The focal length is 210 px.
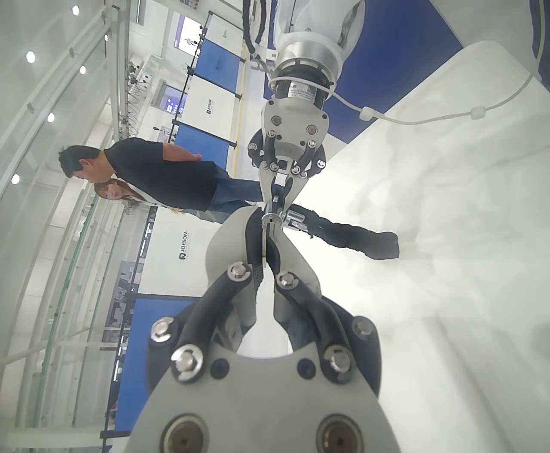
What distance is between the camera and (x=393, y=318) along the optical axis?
329 millimetres

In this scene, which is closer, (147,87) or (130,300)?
(130,300)

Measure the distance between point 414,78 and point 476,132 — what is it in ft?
1.202

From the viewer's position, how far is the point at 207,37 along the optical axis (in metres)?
4.499

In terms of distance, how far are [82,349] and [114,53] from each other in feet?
22.782

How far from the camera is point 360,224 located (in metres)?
0.430

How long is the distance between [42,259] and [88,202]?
157.1 centimetres

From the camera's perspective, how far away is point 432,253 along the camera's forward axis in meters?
0.301

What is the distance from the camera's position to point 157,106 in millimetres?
6161

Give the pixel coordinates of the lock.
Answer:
(294, 217)

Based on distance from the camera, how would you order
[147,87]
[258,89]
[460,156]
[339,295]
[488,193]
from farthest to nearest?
[147,87] → [258,89] → [339,295] → [460,156] → [488,193]

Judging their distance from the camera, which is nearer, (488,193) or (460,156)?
(488,193)

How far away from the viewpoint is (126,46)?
480.2cm

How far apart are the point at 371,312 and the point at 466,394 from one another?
0.163 metres

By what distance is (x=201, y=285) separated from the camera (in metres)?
2.930

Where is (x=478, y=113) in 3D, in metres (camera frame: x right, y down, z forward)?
(0.314, -0.170, 0.278)

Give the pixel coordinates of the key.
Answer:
(267, 219)

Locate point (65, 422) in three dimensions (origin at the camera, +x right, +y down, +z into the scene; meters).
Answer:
(-3.846, 3.723, 3.338)

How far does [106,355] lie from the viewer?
405.2 cm
